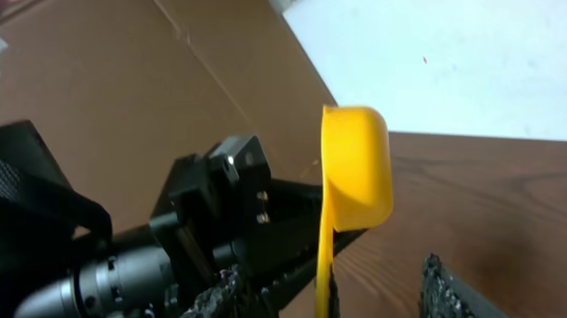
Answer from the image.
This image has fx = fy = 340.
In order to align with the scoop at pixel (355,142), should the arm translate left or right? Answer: right
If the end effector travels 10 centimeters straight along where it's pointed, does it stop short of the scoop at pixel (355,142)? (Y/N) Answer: N
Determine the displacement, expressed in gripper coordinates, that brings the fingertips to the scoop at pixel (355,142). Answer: right: 1.3 centimeters / up: 2.2 centimeters / forward: 7.1 centimeters
